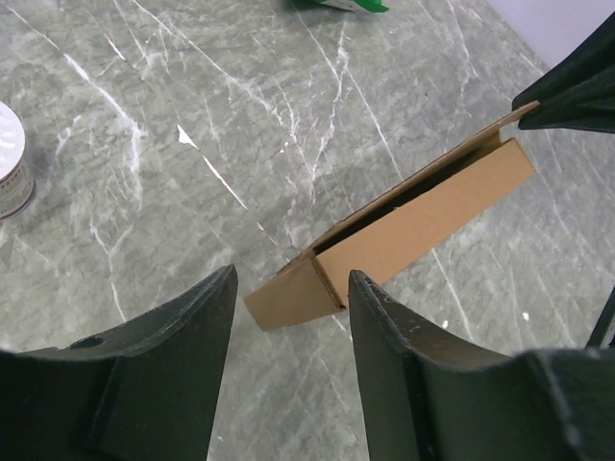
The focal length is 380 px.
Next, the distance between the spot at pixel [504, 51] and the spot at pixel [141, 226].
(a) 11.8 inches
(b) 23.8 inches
b
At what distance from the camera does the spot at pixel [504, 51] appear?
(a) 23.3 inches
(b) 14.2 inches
a
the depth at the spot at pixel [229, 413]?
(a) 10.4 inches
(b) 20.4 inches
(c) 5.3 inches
a
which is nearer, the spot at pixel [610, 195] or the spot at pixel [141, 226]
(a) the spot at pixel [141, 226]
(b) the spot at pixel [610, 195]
a
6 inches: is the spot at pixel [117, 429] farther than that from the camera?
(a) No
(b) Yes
a
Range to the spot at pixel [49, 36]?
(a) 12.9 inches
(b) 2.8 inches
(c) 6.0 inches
a
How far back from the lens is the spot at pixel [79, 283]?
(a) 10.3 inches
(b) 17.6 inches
a
